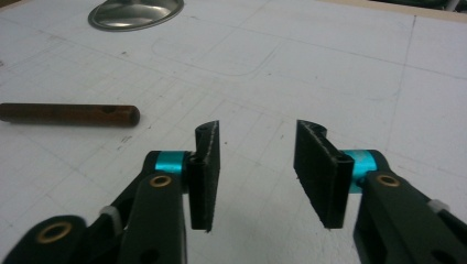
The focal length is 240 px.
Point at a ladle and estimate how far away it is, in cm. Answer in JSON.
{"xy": [68, 114], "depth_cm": 20.1}
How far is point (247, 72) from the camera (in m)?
0.250
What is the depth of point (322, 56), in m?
0.262
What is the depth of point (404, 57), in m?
0.253
